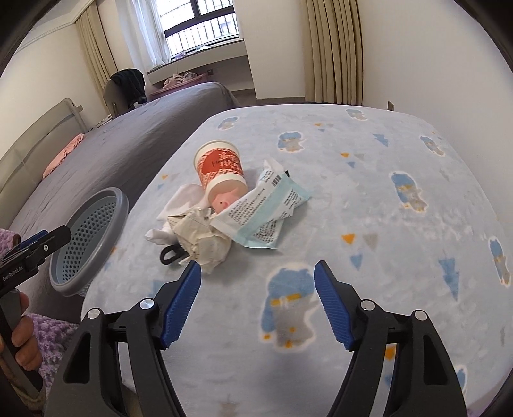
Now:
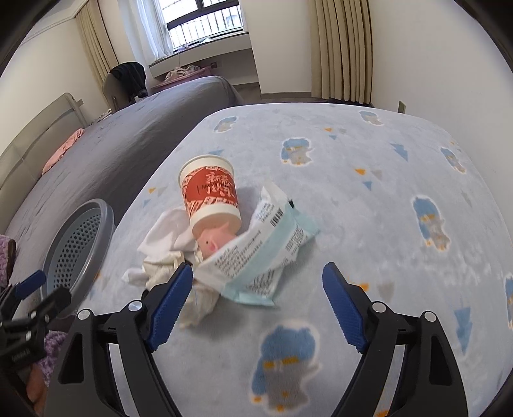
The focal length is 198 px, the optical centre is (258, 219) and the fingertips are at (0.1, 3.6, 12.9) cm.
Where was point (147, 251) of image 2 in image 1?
[168, 214]
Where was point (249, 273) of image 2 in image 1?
[256, 221]
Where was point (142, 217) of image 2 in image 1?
[158, 198]
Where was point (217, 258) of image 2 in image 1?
[230, 209]
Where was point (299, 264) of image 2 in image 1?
[295, 220]
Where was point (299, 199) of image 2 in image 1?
[294, 175]
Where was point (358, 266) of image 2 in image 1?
[345, 221]
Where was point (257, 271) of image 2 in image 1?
[263, 220]
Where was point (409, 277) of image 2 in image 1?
[390, 229]
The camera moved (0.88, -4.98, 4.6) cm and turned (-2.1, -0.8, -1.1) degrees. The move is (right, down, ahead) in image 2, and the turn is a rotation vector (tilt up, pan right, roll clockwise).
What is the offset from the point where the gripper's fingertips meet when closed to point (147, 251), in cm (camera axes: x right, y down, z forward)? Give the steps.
Match in image 1: (168, 214)
Lens distortion: too large to triangulate
Depth by eye ≈ 19.3 cm
Right of the camera ≈ -12.2 cm
Down from the camera ≈ 3.5 cm
Offset = (right, down, depth) − fingertips = (-12.2, 3.5, 19.3) − (0.1, 3.6, 12.9) = (-12.3, -0.1, 6.4) cm
Between the fingers? no
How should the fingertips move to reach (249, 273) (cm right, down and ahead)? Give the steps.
Match in image 1: (256, 221)
Lens distortion: small
Corrected for the turn = (256, 221) rotated by (2.1, 0.8, 1.1) degrees = (259, 214)
Disparity in y = 214 − 273 = -59 px
Pixels from centre = 214 − 219 = -5 px
Depth = (focal length × move down − pixels from centre × move ahead) / disparity = (198 × (-4.98) − (-5) × 4.6) / (-59) = (-986.04 − (-23)) / (-59) = -963.04 / (-59) = 16.3 cm
Right of the camera ≈ -0.7 cm
Down from the camera ≈ 4.6 cm
Offset = (right, down, depth) − fingertips = (-0.7, 4.6, 16.3) − (0.1, 3.6, 12.9) = (-0.8, 1.0, 3.4) cm
Between the fingers? no
